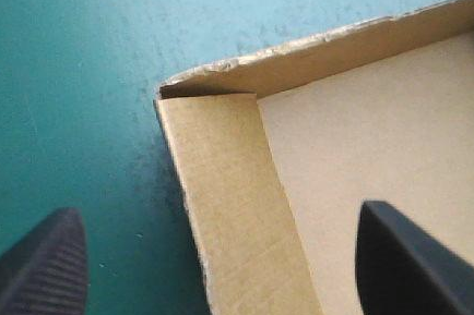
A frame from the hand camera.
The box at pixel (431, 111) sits 27 cm from the gripper's fingertips.
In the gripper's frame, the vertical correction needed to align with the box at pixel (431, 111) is 6 cm down.
